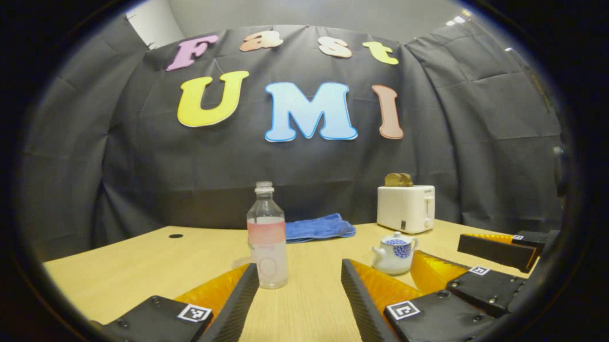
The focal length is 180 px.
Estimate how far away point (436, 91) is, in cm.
73.7
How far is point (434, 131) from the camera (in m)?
0.753
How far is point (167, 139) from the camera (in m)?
0.679
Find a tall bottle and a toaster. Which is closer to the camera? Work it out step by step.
Tall bottle: at (267, 227), depth ≈ 28.5 cm
Toaster: at (406, 202), depth ≈ 52.4 cm
Comparison: 28.5 < 52.4
Closer: tall bottle
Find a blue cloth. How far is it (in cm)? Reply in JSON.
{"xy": [326, 227], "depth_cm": 62.4}
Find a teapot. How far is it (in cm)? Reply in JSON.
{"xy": [393, 253], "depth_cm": 28.5}
